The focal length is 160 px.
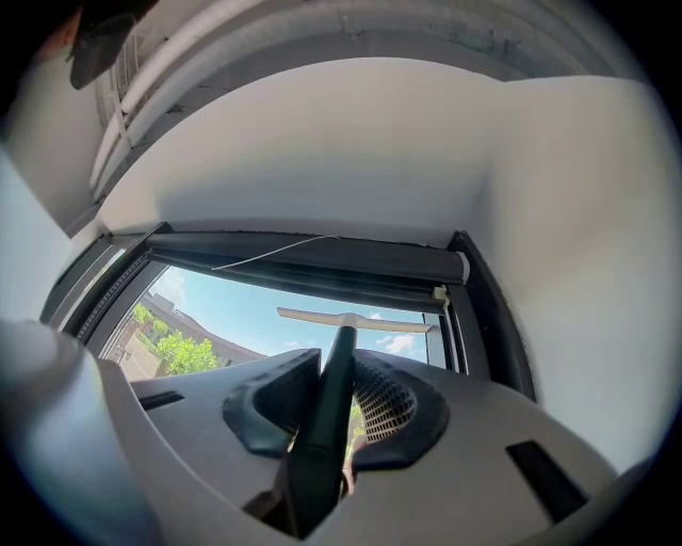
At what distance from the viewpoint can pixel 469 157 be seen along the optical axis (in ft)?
0.585

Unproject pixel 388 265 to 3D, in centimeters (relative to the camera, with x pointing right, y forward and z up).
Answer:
(7.1, 22.4, 0.8)

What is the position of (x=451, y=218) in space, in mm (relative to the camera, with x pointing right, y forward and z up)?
(208, 256, 97)

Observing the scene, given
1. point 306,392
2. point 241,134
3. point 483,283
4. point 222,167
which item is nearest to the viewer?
point 306,392

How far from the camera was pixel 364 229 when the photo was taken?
0.317 metres

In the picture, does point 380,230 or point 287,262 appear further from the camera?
point 380,230

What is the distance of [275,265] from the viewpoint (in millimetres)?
247

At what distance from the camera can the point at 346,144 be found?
0.214 m

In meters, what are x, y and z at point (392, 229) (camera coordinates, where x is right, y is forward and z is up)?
(0.106, 0.304, 0.080)

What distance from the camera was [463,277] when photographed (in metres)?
0.202

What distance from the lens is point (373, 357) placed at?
0.091 m

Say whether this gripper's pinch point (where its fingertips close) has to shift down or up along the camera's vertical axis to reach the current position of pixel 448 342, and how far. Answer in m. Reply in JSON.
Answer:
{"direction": "down", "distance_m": 0.042}

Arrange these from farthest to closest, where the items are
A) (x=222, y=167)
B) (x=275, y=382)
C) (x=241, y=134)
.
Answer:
(x=222, y=167), (x=241, y=134), (x=275, y=382)

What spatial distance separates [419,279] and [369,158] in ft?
0.664

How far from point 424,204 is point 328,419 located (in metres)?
0.311

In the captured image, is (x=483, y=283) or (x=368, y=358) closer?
(x=368, y=358)

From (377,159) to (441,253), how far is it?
0.177 m

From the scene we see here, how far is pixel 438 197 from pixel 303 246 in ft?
0.799

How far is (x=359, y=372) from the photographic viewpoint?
9.4 cm

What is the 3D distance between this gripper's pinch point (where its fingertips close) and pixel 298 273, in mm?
150

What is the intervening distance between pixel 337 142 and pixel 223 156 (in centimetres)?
24.0

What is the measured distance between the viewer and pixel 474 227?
0.225m

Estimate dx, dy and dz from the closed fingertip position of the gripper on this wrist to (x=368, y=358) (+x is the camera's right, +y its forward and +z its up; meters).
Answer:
(0.025, -0.015, -0.002)

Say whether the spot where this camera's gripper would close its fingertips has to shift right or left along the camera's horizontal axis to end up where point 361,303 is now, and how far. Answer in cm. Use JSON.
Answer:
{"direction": "right", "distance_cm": 3.9}

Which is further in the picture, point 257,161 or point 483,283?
point 257,161

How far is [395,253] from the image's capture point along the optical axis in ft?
0.756

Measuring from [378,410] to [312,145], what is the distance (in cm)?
32.6
